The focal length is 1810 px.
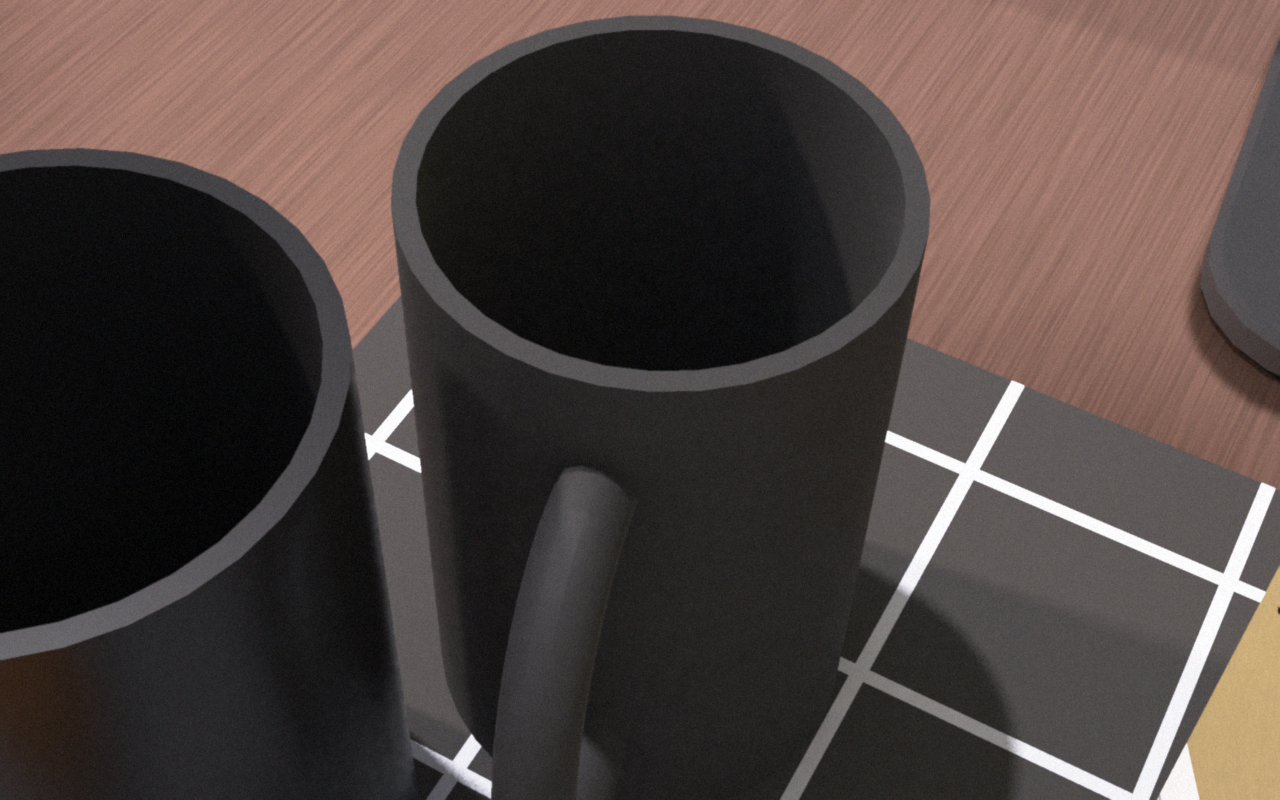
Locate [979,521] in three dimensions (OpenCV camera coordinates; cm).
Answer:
(6.0, 2.1, 31.7)

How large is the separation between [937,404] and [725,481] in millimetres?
127

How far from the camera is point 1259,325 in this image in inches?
13.25

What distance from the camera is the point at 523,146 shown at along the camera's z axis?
0.249 meters

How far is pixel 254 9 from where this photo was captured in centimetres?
40.3

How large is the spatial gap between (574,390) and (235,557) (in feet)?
0.146

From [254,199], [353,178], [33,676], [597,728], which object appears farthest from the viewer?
[353,178]

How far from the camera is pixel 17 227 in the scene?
218mm

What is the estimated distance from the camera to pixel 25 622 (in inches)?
10.60

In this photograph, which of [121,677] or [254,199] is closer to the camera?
[121,677]

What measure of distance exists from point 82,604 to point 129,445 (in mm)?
37

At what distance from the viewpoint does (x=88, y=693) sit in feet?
0.581

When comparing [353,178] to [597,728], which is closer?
[597,728]

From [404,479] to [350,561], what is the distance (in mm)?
118

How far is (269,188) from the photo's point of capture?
366 millimetres

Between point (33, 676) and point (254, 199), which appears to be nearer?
point (33, 676)

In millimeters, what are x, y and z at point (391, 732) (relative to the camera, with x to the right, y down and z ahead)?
(-33, 44, 239)

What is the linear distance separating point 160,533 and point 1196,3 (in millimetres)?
269

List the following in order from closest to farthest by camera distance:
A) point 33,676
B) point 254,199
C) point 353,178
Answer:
1. point 33,676
2. point 254,199
3. point 353,178

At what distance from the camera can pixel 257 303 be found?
220 millimetres

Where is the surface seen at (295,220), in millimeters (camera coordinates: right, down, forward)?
(-69, -36, 361)

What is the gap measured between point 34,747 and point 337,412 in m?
0.045

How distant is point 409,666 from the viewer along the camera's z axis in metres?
0.296
